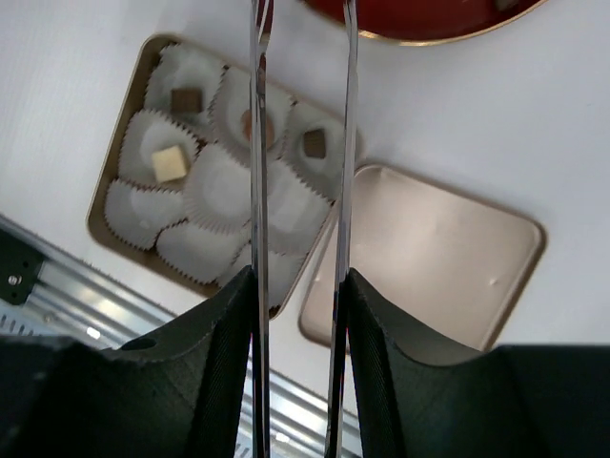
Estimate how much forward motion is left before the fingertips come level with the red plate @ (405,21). about 9.2 in
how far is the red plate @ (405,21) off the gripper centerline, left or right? right by 3.2 in
